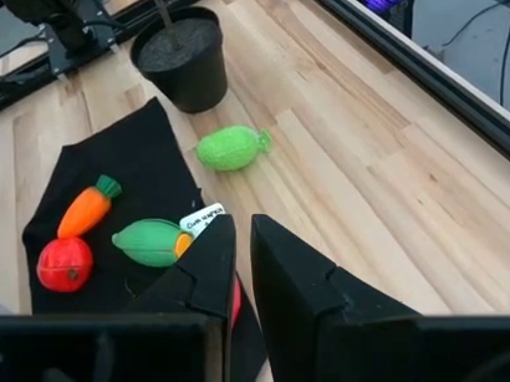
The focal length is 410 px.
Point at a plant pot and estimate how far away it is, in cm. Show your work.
Pixel: (188, 76)
Edges: (158, 88), (219, 27)
Span in pixels = sqrt((219 - 158)^2 + (88 - 27)^2) = 86 px
Real span: about 10.5 cm
Distance from the camera = focal length * real span / span in pixels = 410 * 10.5 / 86 = 50.1 cm
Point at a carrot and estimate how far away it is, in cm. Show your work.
Pixel: (91, 205)
Edges: (74, 199), (100, 219)
Span in pixels = sqrt((100 - 74)^2 + (219 - 199)^2) = 33 px
Real span: about 3.9 cm
Distance from the camera = focal length * real span / span in pixels = 410 * 3.9 / 33 = 48.5 cm
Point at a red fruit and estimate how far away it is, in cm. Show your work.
Pixel: (66, 255)
Edges: (37, 265), (91, 265)
Span in pixels = 91 - 37 = 54 px
Real span: about 5.5 cm
Distance from the camera = focal length * real span / span in pixels = 410 * 5.5 / 54 = 41.8 cm
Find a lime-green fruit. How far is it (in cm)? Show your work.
Pixel: (229, 147)
Edges: (233, 126), (233, 169)
Span in pixels = 169 - 126 = 43 px
Real span: about 4.9 cm
Distance from the camera = focal length * real span / span in pixels = 410 * 4.9 / 43 = 46.7 cm
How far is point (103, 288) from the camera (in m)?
0.437
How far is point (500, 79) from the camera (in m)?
1.370
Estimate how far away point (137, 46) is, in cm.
53.1
